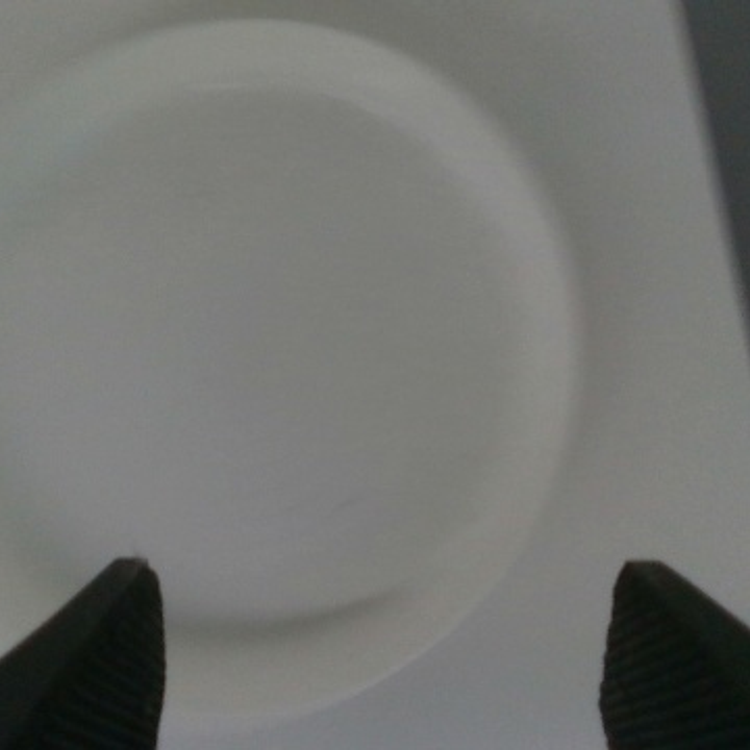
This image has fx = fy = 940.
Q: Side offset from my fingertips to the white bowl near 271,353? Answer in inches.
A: Should be 1.0 in to the left.
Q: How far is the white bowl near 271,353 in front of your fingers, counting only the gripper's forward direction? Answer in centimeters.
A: Something like 15.8 cm.
